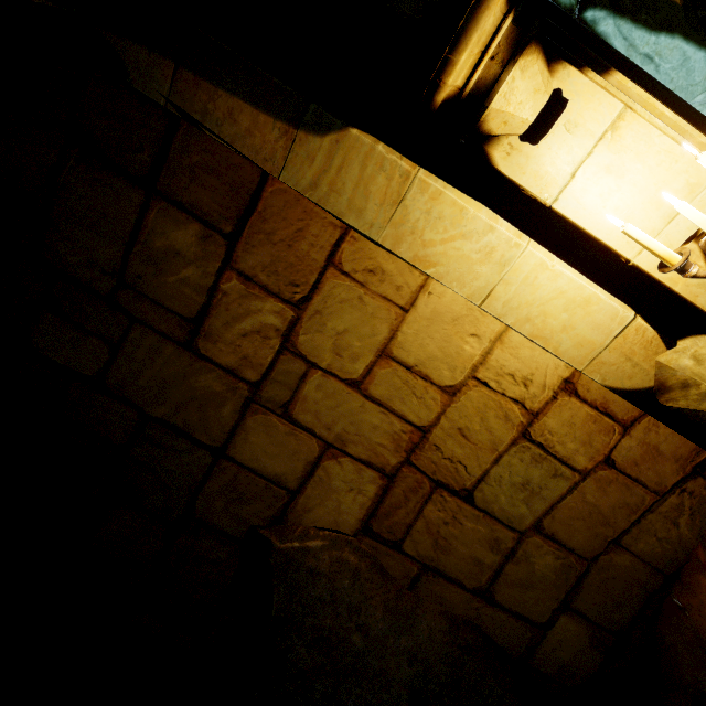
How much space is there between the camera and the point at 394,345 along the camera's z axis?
6.90 ft

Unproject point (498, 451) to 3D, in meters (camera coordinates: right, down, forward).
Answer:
(0.93, 0.63, 2.26)

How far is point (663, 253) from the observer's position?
1.58 m

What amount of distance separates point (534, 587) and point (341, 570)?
1.36 metres

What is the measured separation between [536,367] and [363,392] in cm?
104

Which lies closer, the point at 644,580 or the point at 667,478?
the point at 667,478

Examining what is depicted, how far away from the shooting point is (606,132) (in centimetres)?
160

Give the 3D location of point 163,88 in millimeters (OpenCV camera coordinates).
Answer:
(-964, -1346, 1799)

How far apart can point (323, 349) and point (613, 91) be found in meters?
1.86

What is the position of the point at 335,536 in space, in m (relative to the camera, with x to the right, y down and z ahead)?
(-0.11, 1.21, 2.33)

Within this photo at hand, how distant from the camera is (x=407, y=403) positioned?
2205 millimetres

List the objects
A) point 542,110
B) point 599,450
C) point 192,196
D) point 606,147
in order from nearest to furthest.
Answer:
point 542,110 → point 606,147 → point 192,196 → point 599,450

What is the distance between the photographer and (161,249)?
2043 millimetres

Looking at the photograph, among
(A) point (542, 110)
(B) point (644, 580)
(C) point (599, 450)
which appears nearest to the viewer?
(A) point (542, 110)

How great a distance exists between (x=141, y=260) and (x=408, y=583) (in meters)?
2.69

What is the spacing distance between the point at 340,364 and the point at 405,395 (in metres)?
0.45

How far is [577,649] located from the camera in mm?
2527

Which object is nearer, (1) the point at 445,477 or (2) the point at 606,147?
(2) the point at 606,147

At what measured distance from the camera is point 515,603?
2.46 metres

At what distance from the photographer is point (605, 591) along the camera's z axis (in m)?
2.47

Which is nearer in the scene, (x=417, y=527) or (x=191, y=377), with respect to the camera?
(x=191, y=377)

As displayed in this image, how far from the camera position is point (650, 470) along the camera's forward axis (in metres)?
2.22

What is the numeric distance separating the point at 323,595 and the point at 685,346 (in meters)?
2.57
